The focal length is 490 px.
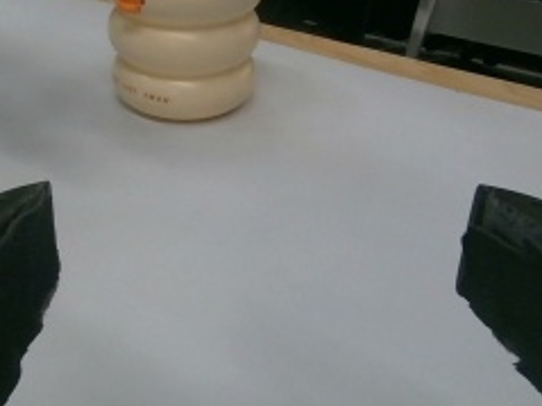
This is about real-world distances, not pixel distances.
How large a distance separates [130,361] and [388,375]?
10.1cm

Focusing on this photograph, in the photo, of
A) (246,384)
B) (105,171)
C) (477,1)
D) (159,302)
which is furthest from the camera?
(477,1)

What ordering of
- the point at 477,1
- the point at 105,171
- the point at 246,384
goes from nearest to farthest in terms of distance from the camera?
the point at 246,384
the point at 105,171
the point at 477,1

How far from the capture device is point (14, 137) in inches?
11.62

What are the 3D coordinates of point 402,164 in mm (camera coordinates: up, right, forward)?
(24, 80, 317)

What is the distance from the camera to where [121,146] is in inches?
11.84

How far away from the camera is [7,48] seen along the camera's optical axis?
1.293 ft

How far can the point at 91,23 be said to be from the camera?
1.494 feet

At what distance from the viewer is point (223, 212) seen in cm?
26.4

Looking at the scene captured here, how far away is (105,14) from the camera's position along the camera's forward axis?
18.76 inches

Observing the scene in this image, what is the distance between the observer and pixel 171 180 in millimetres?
279

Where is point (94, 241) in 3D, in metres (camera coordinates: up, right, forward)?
(-0.019, -0.087, 0.235)

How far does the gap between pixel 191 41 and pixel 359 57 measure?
24.9 centimetres

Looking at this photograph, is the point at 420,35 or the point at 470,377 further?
the point at 420,35

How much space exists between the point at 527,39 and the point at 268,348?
163.7cm

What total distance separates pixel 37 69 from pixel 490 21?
5.023 ft

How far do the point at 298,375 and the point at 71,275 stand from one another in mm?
109

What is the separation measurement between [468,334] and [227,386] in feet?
0.345

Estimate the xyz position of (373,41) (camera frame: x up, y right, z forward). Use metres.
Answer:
(0.624, 0.388, 1.943)

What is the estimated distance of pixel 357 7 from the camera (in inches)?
66.98

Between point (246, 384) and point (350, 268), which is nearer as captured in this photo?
point (246, 384)

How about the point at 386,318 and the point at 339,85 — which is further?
the point at 339,85

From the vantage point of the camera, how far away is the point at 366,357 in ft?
0.674
